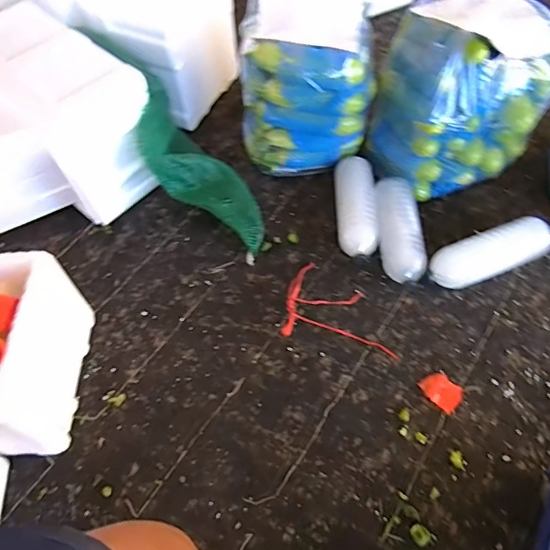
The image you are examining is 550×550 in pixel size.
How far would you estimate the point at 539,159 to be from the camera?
1.13 meters

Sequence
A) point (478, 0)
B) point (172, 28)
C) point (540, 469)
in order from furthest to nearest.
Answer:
1. point (172, 28)
2. point (478, 0)
3. point (540, 469)

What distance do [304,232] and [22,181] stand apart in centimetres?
60.2

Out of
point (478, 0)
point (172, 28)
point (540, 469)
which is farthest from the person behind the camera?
point (172, 28)

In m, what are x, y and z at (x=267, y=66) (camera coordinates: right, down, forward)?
(-0.013, -0.396, 0.868)

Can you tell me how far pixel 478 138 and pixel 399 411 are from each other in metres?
0.56

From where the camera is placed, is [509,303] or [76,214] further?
[76,214]

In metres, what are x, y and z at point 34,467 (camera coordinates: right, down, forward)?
(-0.424, 0.339, 0.804)

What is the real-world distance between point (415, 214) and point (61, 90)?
77.2cm

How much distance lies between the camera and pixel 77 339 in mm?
889

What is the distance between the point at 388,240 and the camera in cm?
93.5

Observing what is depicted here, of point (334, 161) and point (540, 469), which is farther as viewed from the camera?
point (334, 161)

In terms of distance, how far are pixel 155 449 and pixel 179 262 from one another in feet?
1.31

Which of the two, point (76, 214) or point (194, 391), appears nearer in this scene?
point (194, 391)

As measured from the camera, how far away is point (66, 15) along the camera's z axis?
1.08 metres

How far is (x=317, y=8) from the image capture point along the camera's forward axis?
2.970 ft

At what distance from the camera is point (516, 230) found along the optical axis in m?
0.93

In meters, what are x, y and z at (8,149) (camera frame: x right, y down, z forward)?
(-0.518, -0.244, 0.897)

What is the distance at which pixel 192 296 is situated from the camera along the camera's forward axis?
0.96 metres

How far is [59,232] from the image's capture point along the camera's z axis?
1.11 meters

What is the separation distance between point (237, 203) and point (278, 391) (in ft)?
1.37

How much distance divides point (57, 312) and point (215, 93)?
0.72m

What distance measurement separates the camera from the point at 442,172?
3.221 feet
